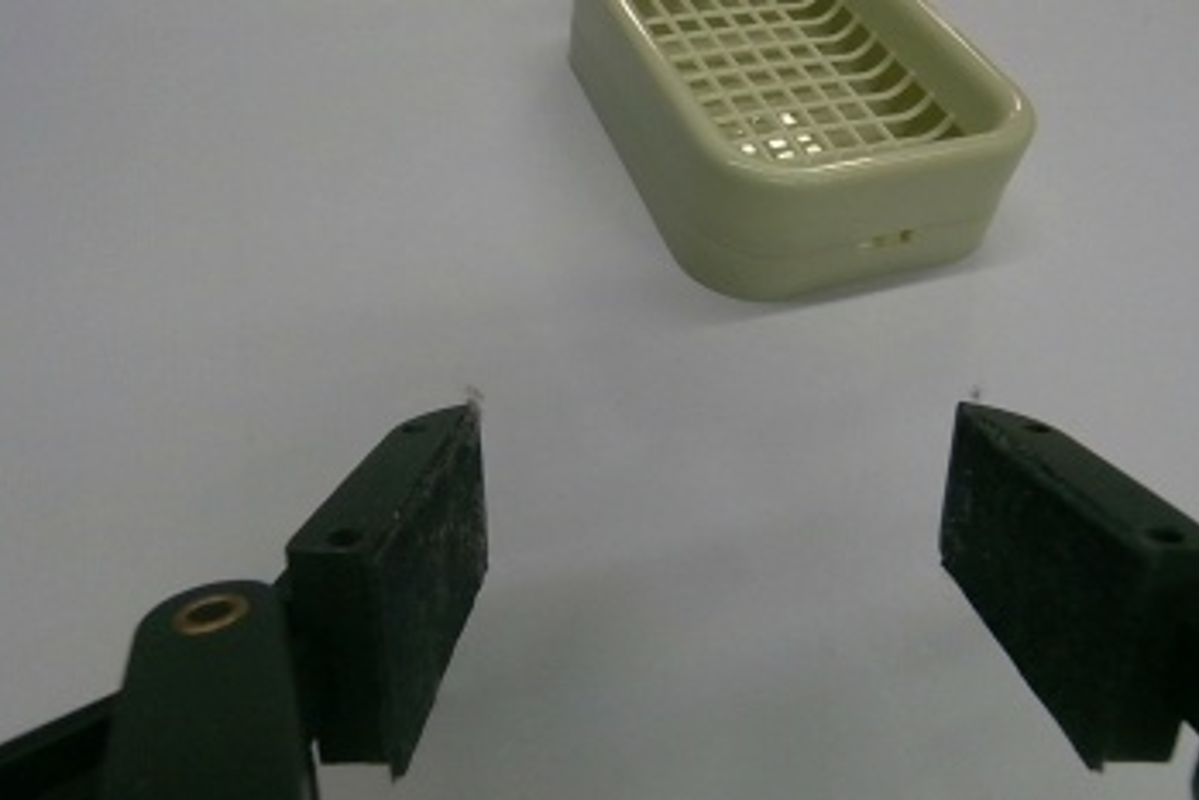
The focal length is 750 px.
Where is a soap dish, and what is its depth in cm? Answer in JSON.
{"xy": [819, 125], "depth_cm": 18.8}
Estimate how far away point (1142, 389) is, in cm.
16.8
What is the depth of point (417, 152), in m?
0.195
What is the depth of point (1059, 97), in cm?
23.7
